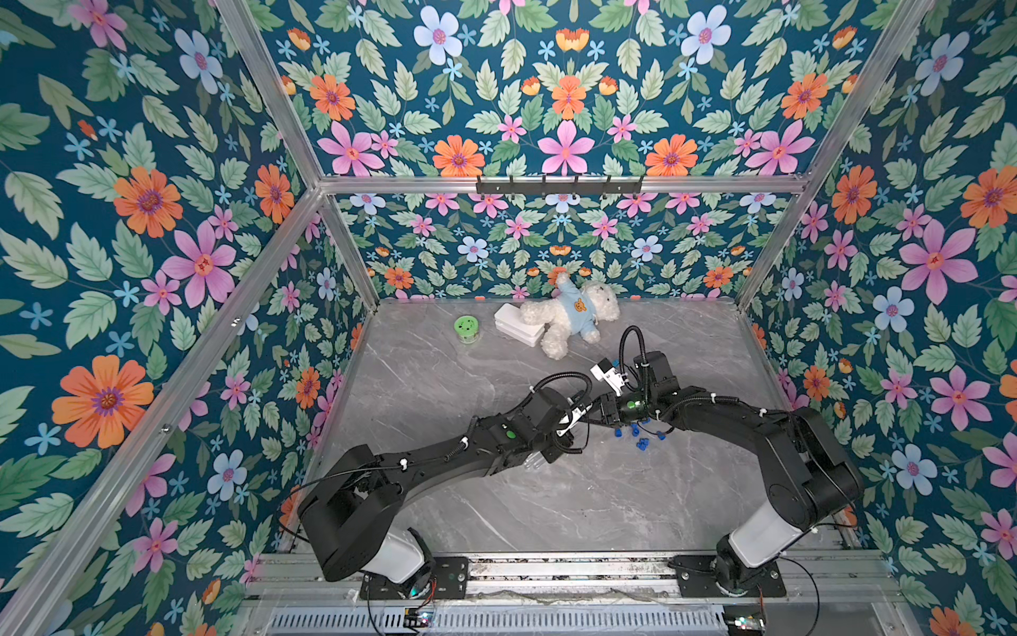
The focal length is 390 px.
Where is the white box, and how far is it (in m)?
(509, 320), 1.118 m
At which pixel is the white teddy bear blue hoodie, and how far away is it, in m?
(578, 310), 1.095 m
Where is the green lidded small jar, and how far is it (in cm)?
(467, 328), 110.2 cm
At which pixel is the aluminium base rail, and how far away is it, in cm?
(276, 576), 77.1 cm
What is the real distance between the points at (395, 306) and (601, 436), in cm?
75.5
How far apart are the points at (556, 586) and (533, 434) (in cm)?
33.8
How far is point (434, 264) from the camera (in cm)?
115.9
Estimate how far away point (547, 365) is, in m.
1.069
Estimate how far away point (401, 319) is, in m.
1.184
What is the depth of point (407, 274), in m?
1.183
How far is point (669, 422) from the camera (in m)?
0.704
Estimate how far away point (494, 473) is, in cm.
60.8
